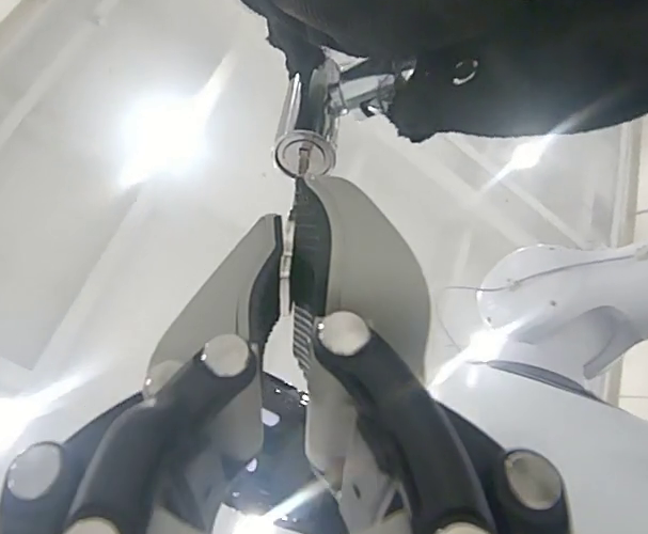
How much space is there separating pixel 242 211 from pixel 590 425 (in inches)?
134.92

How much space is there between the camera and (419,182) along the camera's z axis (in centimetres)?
409.9

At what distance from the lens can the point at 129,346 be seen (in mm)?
3425

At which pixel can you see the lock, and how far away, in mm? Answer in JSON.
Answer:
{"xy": [305, 126], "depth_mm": 146}

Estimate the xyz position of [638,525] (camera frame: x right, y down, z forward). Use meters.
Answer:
(0.198, 0.160, 0.350)

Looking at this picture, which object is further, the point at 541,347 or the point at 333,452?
the point at 541,347

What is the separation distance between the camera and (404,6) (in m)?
0.11

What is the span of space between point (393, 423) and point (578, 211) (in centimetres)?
511.1

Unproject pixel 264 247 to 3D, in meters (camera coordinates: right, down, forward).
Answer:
(-0.012, -0.005, 0.113)

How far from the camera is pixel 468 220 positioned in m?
4.22

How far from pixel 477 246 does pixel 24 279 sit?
3.36 metres

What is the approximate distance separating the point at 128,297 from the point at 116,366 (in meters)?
0.47

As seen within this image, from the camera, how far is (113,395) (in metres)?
3.39

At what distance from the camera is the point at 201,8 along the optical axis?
11.614ft

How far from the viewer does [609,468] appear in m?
0.39

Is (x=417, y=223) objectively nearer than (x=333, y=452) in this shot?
No

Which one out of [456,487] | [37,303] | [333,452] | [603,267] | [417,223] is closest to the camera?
[456,487]

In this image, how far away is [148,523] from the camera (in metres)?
0.07

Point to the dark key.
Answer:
[288, 260]
